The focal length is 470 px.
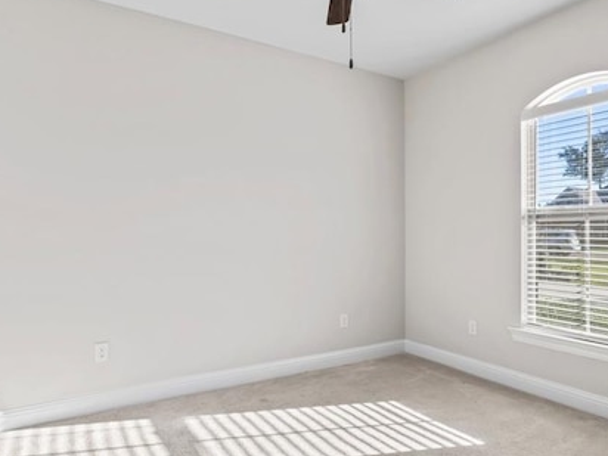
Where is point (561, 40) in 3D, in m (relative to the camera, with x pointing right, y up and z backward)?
(1.72, 1.25, -3.04)

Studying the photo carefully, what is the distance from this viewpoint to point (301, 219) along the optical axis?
3931mm

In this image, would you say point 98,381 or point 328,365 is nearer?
point 98,381

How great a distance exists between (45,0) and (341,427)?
3115 millimetres

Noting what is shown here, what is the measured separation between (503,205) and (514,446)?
175 cm

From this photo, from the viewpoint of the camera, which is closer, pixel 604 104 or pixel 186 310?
pixel 604 104

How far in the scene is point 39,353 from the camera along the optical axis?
2.97m

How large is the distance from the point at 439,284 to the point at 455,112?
147 cm

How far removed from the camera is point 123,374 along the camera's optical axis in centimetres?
320

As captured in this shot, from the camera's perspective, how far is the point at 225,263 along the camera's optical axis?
11.7 ft

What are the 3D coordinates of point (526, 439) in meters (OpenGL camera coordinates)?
(1.24, -1.18, -2.48)

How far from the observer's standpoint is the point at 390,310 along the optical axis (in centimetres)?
439

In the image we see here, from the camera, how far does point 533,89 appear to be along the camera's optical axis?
127 inches

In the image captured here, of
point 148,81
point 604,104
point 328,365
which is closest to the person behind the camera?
point 604,104

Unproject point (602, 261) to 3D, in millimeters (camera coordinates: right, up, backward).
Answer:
(1876, -212, -2792)

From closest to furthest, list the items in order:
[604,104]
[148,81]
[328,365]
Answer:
[604,104] → [148,81] → [328,365]

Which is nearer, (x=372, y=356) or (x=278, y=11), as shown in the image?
(x=278, y=11)

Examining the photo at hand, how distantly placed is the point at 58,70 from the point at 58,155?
0.52m

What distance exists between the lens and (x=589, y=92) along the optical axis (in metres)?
2.91

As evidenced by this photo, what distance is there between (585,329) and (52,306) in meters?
3.36

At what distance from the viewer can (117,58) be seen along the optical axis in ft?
10.6

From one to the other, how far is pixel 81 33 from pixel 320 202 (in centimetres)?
203

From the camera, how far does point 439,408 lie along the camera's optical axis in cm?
300
